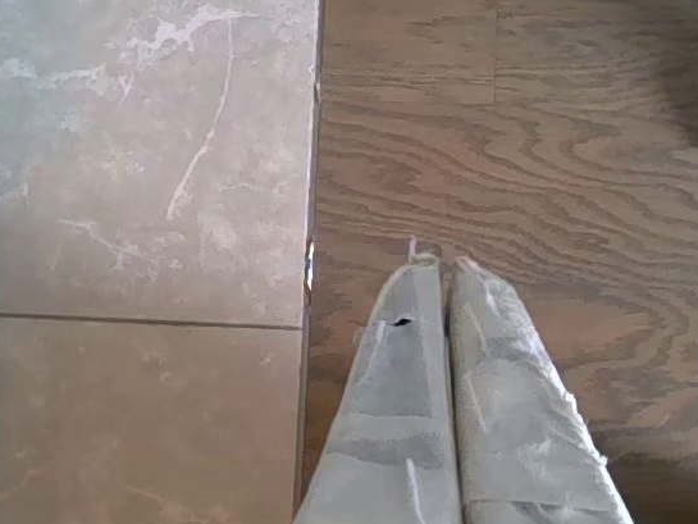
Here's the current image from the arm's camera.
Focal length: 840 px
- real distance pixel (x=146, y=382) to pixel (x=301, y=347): 11.5 cm
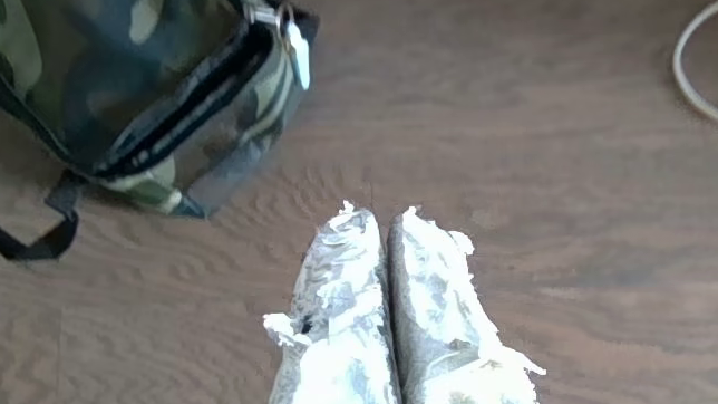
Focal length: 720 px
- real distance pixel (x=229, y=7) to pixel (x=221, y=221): 21.2 cm
